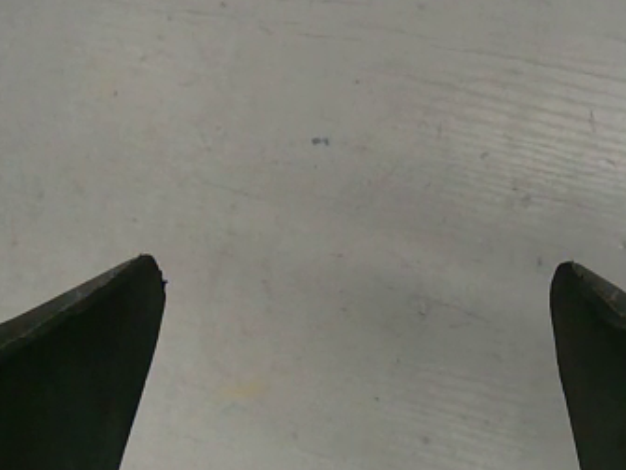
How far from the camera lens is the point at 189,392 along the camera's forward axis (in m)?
0.315

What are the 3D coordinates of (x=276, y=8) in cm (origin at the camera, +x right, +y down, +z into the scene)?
(-1.4, -9.2, 29.4)

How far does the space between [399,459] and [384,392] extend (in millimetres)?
26

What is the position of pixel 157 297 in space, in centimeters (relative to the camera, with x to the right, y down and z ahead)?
(-3.2, 1.3, 15.5)

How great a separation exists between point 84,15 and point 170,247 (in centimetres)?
11.0

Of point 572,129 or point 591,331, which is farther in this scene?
point 572,129

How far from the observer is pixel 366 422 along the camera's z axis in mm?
287

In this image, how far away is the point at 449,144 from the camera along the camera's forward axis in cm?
27.0

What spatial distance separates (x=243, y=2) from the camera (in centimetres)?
29.9

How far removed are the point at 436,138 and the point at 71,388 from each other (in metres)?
0.189

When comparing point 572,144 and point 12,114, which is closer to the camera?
point 572,144

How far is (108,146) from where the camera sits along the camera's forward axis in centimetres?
32.5

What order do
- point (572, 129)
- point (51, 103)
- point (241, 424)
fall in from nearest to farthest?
1. point (572, 129)
2. point (241, 424)
3. point (51, 103)

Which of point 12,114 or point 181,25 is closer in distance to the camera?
point 181,25

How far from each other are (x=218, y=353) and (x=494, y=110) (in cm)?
14.9

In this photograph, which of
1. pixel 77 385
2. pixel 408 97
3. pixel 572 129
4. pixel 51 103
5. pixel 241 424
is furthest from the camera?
pixel 51 103

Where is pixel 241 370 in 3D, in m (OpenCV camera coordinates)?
(-0.029, 0.055, 0.306)

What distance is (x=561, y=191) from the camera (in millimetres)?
256

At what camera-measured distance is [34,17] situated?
336 mm

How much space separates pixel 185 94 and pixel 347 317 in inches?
4.55

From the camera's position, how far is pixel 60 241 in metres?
0.336

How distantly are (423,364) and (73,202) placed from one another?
0.170 m

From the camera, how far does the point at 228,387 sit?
1.013ft
